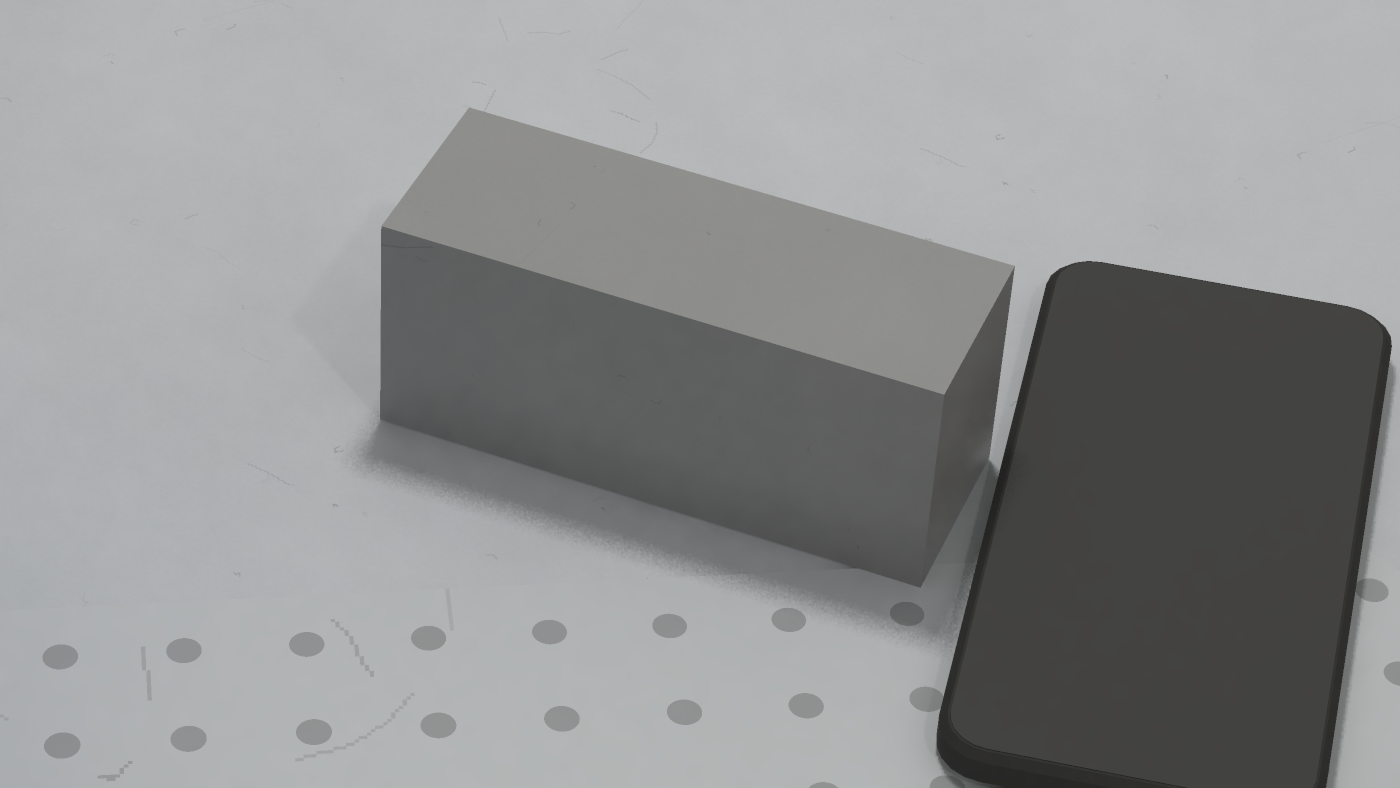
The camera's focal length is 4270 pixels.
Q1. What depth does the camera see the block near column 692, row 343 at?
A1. about 0.789 meters

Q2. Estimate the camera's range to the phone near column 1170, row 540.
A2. about 0.807 meters

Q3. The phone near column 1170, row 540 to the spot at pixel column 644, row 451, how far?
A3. about 0.101 meters

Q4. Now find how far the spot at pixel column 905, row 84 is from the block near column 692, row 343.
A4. about 0.154 meters

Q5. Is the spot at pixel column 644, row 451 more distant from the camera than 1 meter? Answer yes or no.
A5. no

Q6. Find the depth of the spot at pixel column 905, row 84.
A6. about 0.924 meters

